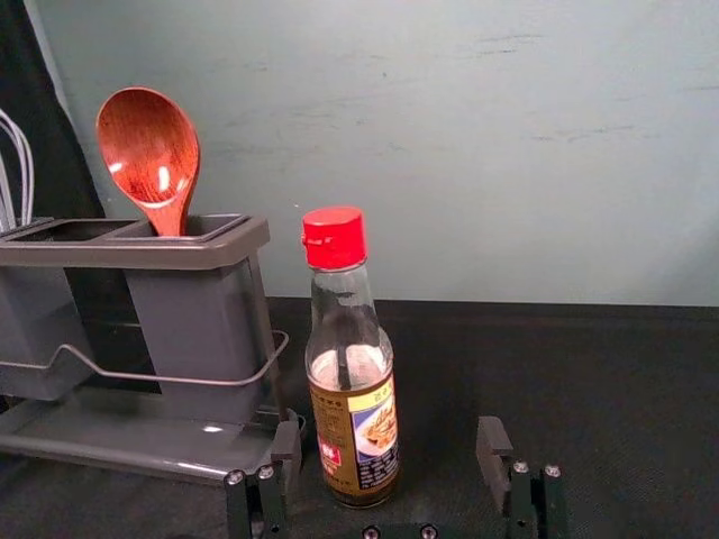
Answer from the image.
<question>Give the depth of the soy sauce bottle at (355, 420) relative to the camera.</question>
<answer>23.7 centimetres</answer>
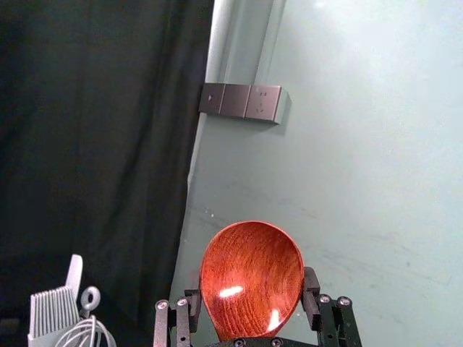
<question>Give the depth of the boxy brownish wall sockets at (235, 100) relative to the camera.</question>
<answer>75.3 centimetres</answer>
